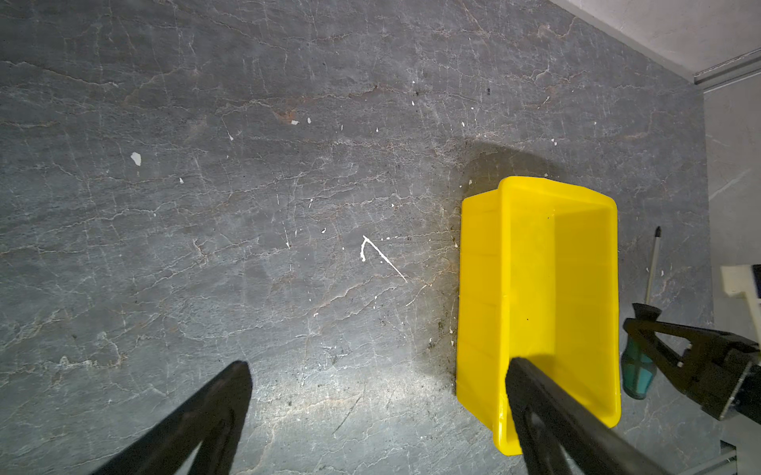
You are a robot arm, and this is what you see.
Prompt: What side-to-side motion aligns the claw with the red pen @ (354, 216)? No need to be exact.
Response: Can't see any red pen.

Prompt: Robot, is the screwdriver @ (637, 371) under 900 mm from your finger tips? (yes/no)
Response: Yes.

